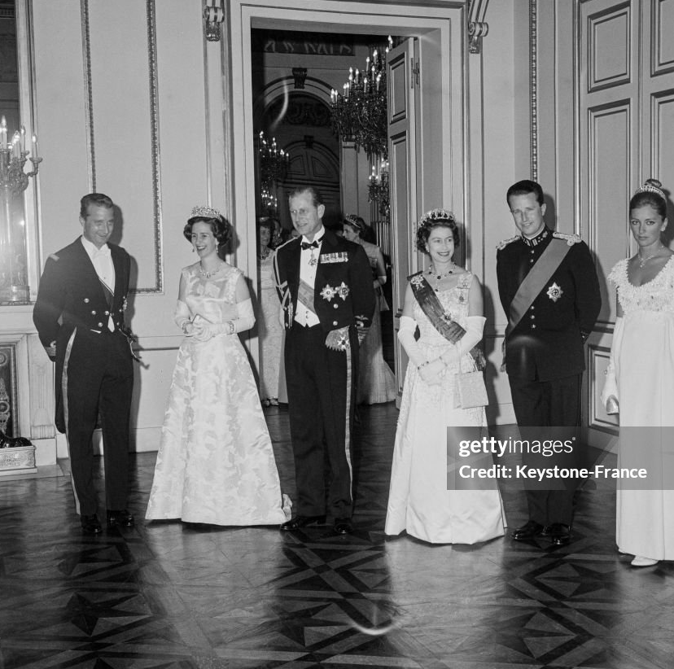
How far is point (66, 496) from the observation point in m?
4.73

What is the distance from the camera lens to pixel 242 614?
10.2 ft

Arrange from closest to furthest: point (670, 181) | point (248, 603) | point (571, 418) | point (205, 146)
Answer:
point (248, 603) → point (571, 418) → point (670, 181) → point (205, 146)

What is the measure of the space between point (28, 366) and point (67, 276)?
1.48 m

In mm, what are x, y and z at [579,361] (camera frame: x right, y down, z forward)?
(934, 105, 3738)

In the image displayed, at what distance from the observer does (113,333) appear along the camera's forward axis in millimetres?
4162

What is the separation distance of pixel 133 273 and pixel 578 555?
3.03 m

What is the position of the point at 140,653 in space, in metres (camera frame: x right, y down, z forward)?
(-0.56, 0.91, 2.82)

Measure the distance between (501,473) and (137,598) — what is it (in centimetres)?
233

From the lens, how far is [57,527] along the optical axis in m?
4.19

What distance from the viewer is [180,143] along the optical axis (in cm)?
559

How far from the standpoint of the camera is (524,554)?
365 cm

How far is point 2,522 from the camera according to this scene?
431cm

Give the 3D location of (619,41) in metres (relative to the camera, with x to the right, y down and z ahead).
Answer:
(1.49, -1.54, 5.09)

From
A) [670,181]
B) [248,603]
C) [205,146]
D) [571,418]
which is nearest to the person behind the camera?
[248,603]

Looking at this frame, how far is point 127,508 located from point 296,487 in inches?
31.5

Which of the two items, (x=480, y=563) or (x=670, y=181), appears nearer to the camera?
(x=480, y=563)

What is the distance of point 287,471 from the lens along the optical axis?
517 cm

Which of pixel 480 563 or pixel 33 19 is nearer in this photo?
pixel 480 563

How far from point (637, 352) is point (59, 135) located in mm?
3419

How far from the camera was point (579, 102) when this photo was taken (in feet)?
17.8

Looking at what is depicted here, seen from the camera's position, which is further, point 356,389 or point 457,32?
point 457,32

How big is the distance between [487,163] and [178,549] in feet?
11.0
